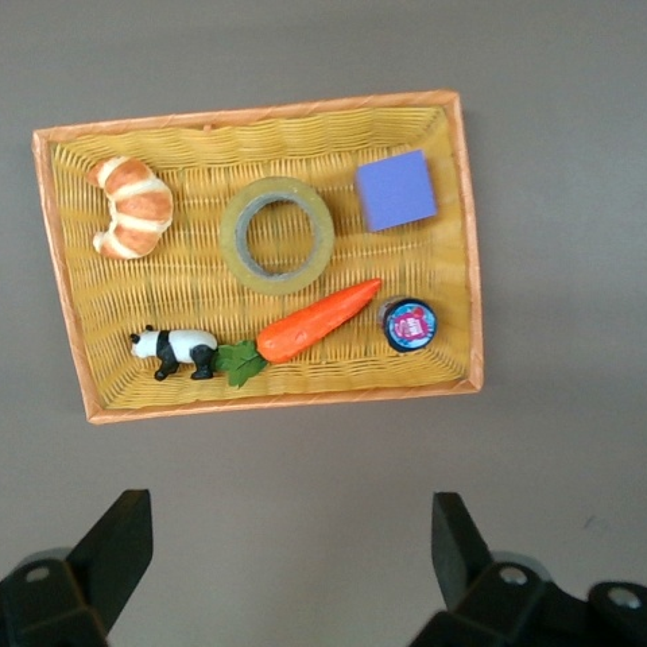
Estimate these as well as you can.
To approach the tape at (263, 192) from its side facing toward the gripper, should you come in from the left or right, in the camera's view?
=> Right
In a horizontally flipped copy of this image, which side of the croissant at (140, 198) would the tape at (263, 192) be on, right or left?
=> Left
If you ran np.fliplr on the photo, which side would the croissant at (140, 198) appear on, left or right?
=> Right
For a person standing where the camera is and facing the same way, which hand, right or left, is nearer to the basket at (206, 154)?
=> Left
